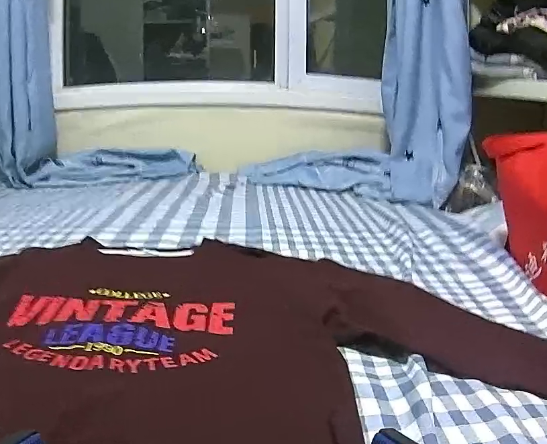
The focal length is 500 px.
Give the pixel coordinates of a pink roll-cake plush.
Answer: The camera can't see the pink roll-cake plush from here.
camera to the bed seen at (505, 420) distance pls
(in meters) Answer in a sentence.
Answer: In camera coordinates, the bed seen at (505, 420) has a depth of 0.40 meters.
